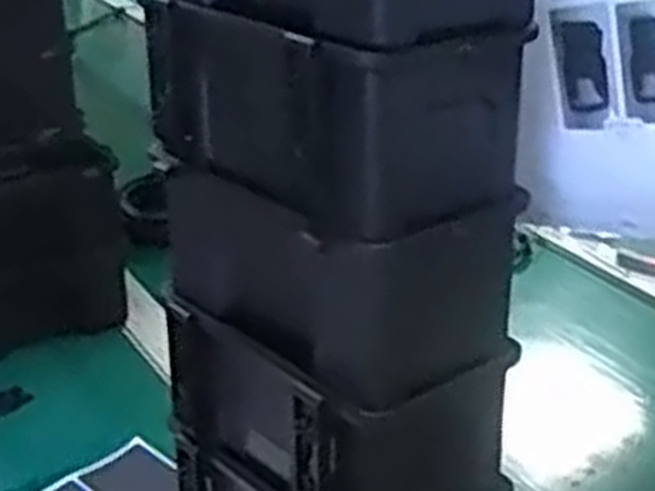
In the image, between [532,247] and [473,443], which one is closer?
[473,443]

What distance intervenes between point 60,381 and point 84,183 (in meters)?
0.16

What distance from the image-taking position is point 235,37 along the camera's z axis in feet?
1.54

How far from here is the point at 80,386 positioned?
3.000 ft

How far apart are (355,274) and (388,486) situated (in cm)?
10.1

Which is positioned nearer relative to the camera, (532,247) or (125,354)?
(125,354)

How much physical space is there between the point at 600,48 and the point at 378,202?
116mm

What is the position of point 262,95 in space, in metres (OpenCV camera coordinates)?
(-0.027, -0.063, 0.462)

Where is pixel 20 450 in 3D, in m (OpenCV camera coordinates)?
(-0.229, 0.153, 0.863)

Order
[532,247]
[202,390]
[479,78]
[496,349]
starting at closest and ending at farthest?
[479,78] → [496,349] → [202,390] → [532,247]

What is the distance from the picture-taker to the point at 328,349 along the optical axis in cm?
48.2

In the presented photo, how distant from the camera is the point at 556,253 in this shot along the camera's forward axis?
1.14 m

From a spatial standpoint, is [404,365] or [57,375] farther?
[57,375]

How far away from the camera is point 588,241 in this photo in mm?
1142

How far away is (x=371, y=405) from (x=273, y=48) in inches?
6.05

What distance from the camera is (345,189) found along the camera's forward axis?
0.44 m

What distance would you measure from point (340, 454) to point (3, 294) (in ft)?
1.79

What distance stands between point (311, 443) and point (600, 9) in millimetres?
225

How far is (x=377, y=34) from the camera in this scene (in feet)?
1.30

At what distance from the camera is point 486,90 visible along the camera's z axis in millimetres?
438

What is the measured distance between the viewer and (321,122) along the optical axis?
43.2 centimetres

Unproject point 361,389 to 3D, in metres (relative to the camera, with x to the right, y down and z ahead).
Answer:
(0.015, 0.061, 0.470)

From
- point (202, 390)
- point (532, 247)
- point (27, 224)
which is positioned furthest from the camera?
point (532, 247)
